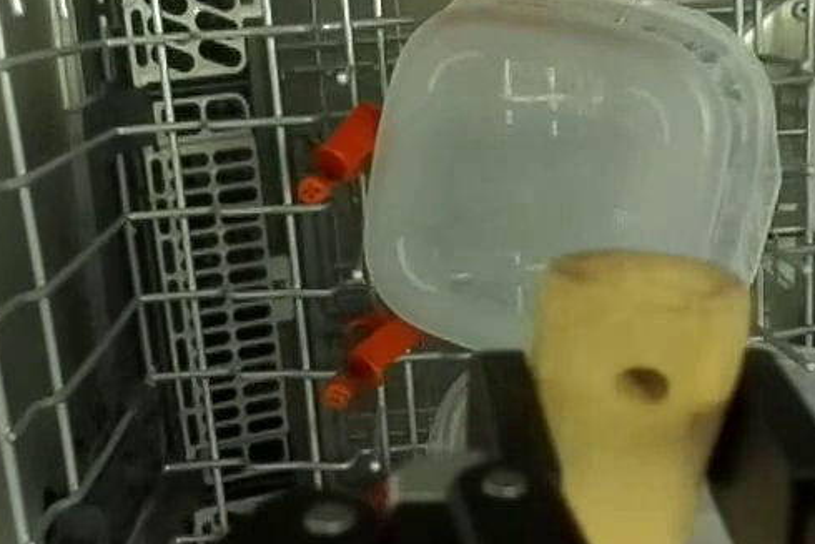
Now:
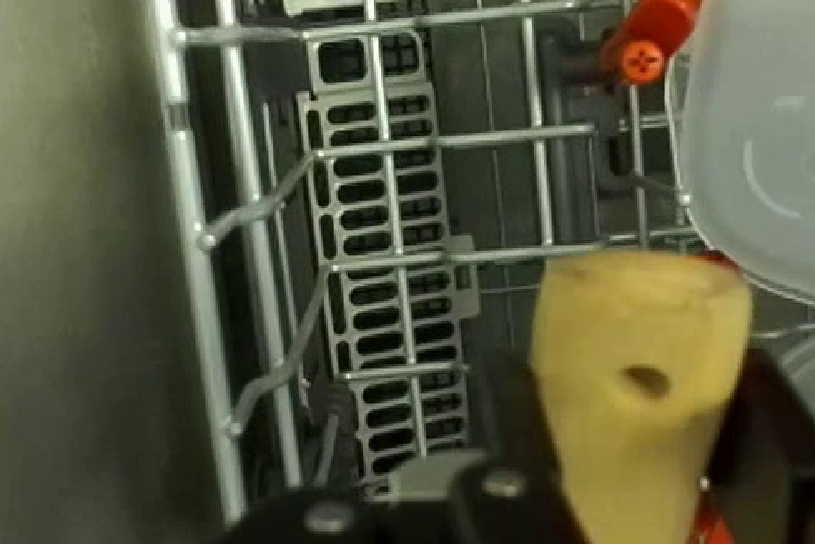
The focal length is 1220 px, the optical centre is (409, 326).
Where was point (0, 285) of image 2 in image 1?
out of view
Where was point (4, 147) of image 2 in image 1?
out of view
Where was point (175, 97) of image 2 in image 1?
out of view
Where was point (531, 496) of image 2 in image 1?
on the gripper
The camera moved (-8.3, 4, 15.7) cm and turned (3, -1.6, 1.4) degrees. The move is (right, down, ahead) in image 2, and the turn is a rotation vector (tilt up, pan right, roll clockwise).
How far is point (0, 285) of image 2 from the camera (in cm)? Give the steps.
Same point in image 1: out of view, so can't triangulate
Depth ≈ 45.8 cm
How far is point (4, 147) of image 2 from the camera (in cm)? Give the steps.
Same point in image 1: out of view, so can't triangulate
Depth ≈ 47.0 cm
